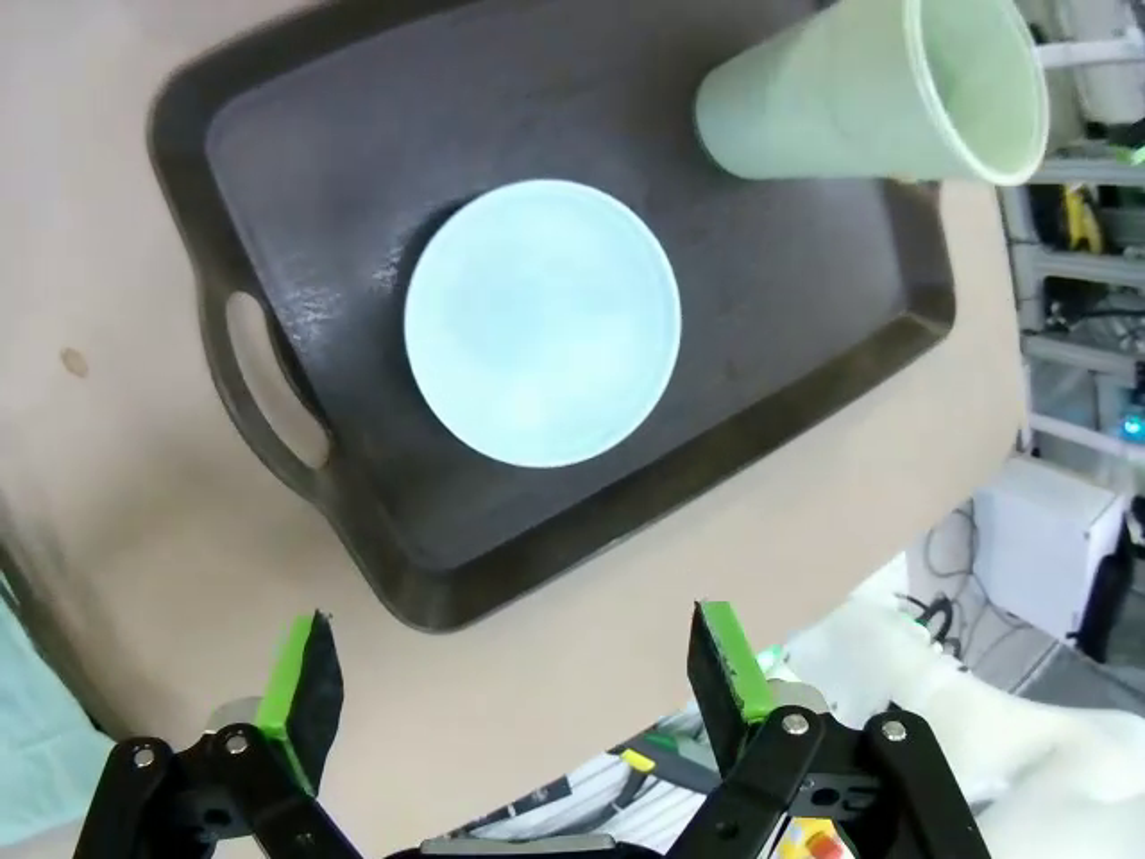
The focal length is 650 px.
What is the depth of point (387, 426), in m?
0.294
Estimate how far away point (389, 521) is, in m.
0.305
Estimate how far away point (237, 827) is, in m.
0.085
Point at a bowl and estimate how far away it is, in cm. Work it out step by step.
Pixel: (541, 323)
Endpoints: (442, 423), (643, 222)
Span in pixels = sqrt((643 - 442)**2 + (423 - 222)**2) = 284 px
Actual span ~ 11.4 cm
Depth = focal length * actual span / span in pixels = 650 * 11.4 / 284 = 26.1 cm
